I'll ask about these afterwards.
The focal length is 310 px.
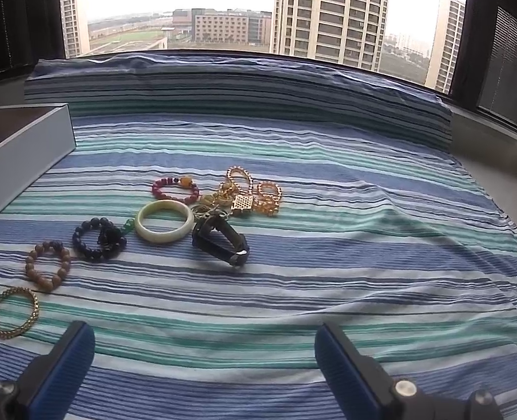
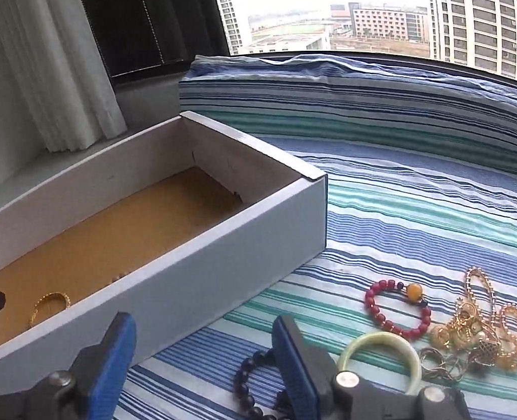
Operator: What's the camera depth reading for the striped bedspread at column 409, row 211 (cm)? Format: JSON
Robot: {"estimate_cm": 38.8}
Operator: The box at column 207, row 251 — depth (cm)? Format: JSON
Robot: {"estimate_cm": 24.7}
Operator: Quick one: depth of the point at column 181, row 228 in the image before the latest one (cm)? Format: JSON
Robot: {"estimate_cm": 38.1}
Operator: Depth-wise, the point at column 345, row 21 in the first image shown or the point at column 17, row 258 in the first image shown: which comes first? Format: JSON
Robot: {"estimate": "point at column 17, row 258 in the first image shown"}
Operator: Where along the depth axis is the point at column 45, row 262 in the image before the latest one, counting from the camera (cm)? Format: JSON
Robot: {"estimate_cm": 31.5}
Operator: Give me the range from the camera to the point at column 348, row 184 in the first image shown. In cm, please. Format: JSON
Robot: {"estimate_cm": 53.8}
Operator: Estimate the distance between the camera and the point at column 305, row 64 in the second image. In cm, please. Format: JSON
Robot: {"estimate_cm": 56.4}
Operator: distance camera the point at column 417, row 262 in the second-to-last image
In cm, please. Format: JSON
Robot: {"estimate_cm": 40.2}
